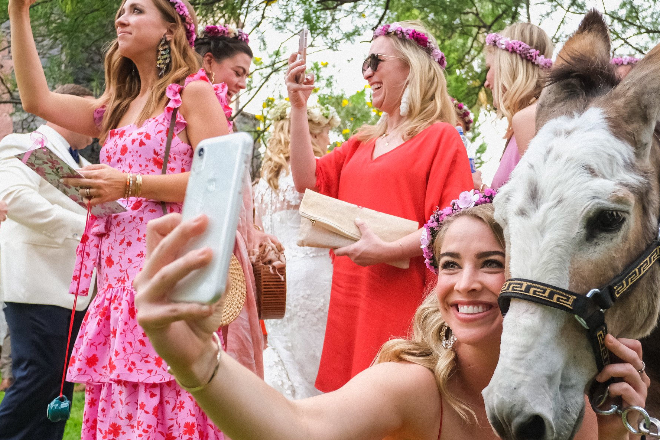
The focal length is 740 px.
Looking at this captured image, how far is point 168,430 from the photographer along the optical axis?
2910mm

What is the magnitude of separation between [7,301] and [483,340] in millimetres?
3880

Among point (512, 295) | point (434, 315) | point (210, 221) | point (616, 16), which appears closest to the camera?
point (210, 221)

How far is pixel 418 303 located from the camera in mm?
3230

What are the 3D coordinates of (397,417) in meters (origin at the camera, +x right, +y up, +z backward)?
(0.17, -0.51, -1.88)

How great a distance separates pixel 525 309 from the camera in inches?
65.5

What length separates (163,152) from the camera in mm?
3092

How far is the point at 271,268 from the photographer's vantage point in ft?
12.6

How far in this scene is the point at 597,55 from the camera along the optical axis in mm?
2422

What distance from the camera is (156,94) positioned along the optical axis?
3170mm

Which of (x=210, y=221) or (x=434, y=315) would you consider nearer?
(x=210, y=221)

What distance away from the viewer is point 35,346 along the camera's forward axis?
482 cm

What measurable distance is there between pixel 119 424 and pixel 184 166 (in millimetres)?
1071

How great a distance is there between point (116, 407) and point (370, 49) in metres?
2.04

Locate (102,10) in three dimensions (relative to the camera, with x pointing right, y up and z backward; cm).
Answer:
(-173, 160, -578)

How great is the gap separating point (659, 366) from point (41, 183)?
4236mm

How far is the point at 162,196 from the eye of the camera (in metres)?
2.99

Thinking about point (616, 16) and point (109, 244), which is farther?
point (616, 16)

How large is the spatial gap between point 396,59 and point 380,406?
7.04 feet

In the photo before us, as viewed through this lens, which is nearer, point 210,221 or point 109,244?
point 210,221

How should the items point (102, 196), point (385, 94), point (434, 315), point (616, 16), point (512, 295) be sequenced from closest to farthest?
point (512, 295) < point (434, 315) < point (102, 196) < point (385, 94) < point (616, 16)

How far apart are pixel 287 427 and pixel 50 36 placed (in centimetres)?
526

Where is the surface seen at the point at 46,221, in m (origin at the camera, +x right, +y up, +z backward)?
(-1.90, -0.01, -5.07)
